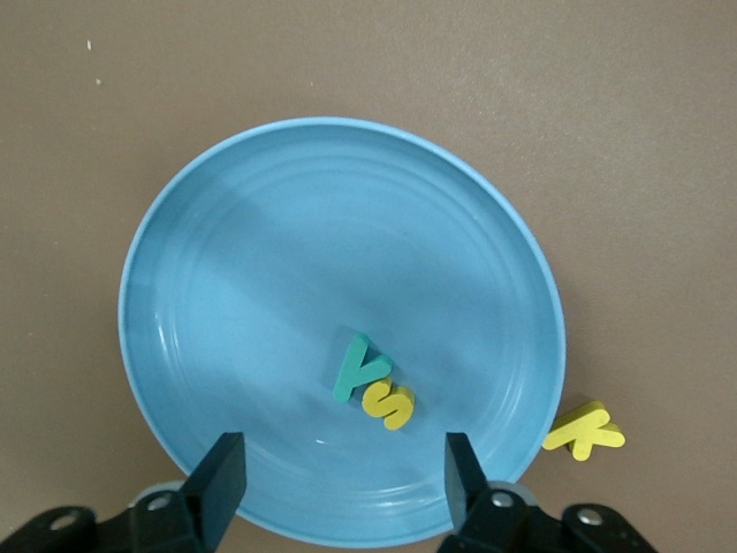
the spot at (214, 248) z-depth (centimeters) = 21
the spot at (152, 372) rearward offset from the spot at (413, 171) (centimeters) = 3
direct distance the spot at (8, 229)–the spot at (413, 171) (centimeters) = 22
